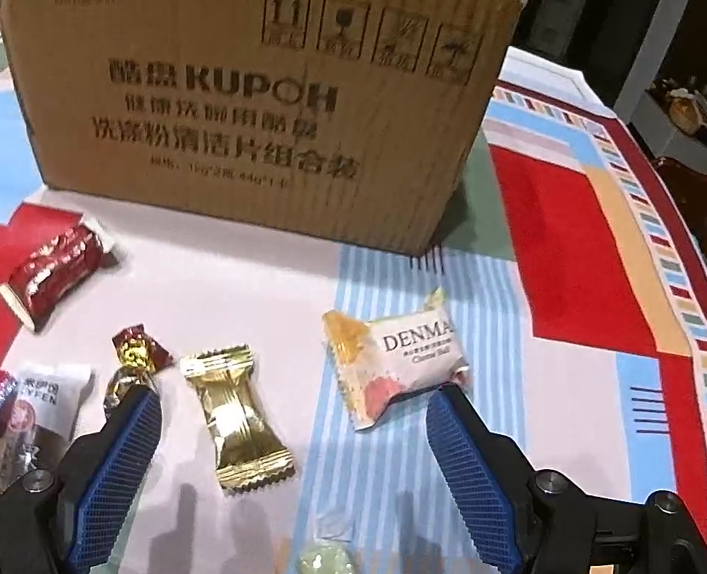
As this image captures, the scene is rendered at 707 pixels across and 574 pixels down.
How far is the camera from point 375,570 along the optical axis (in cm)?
14.5

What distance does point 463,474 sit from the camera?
0.095m

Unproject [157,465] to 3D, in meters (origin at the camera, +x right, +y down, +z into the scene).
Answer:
(-0.073, 0.070, 0.152)

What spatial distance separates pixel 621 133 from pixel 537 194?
0.251 m

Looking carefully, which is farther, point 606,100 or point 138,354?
point 606,100

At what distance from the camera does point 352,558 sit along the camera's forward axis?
0.480 ft

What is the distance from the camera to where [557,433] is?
19.5cm

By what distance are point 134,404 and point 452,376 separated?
13.3cm

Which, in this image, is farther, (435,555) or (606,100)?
(606,100)

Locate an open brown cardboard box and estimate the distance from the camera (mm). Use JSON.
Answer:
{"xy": [244, 72], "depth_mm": 161}

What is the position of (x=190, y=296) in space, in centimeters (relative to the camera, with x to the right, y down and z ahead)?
(-7.6, 0.5, 20.1)

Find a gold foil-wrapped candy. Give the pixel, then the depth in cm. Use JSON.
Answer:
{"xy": [240, 425], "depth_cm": 16.3}

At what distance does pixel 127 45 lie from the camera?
0.150m

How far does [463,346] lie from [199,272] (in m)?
0.134

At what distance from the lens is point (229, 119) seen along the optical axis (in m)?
0.181

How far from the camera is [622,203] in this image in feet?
1.112

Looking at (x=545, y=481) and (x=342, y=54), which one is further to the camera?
(x=342, y=54)

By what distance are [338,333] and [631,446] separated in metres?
0.171

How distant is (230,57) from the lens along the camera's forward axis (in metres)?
0.156
